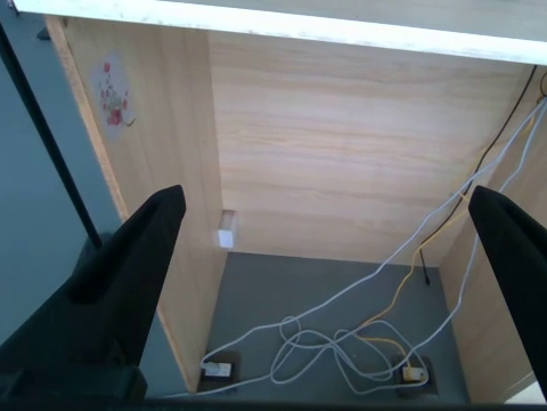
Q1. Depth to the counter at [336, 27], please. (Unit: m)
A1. 0.294 m.

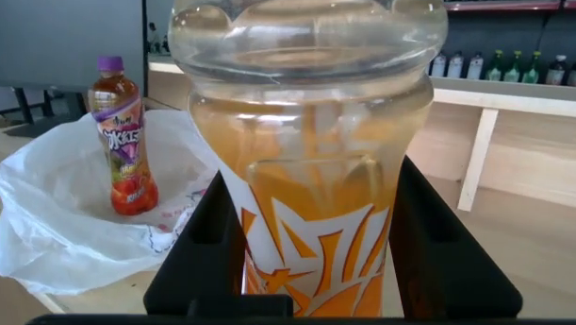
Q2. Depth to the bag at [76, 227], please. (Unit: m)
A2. 0.352 m.

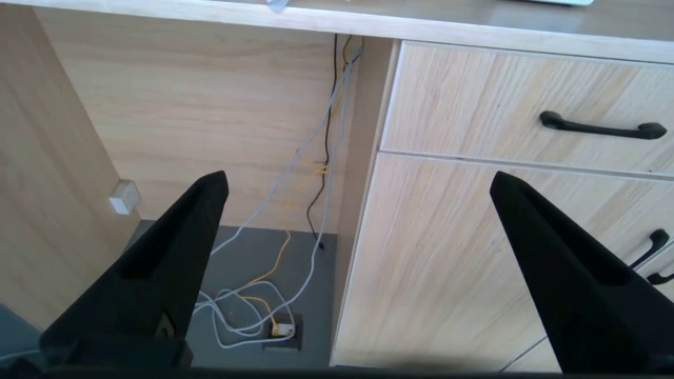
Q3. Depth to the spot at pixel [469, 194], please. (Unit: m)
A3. 0.434 m.

